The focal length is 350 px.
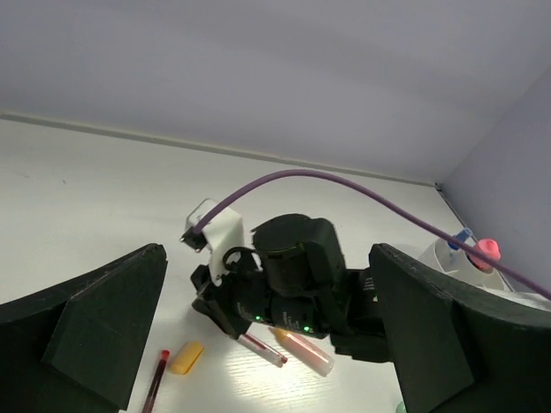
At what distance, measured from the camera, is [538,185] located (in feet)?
2.650

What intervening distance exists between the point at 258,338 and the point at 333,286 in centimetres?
23.9

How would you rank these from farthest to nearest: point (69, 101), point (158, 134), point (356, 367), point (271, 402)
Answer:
point (158, 134) > point (69, 101) > point (356, 367) > point (271, 402)

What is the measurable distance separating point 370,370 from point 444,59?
65.1 centimetres

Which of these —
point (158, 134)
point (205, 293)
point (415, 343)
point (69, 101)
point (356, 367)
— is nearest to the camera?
point (415, 343)

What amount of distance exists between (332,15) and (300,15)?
0.060m

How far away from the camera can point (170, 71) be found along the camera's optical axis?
0.638m

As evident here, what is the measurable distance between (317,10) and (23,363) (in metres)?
0.680

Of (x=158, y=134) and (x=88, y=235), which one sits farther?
(x=158, y=134)

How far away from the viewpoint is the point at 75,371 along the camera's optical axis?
8.7 centimetres

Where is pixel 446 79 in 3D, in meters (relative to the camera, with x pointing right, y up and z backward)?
(0.389, 0.290, -0.781)

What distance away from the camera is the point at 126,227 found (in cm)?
52.6

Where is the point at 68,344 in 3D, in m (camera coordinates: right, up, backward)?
(-0.051, -0.034, -0.084)

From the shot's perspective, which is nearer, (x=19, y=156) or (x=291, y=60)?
(x=19, y=156)

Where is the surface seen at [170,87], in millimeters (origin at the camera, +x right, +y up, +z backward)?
(-199, 226, -659)

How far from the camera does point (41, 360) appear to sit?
75 mm

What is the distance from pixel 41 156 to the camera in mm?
563

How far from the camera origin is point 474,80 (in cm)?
80.0

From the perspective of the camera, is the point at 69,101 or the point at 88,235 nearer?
the point at 88,235

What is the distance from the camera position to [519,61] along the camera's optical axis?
0.790 meters

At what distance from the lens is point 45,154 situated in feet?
1.869

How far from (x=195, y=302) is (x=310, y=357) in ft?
0.584

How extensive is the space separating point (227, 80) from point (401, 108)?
0.416m
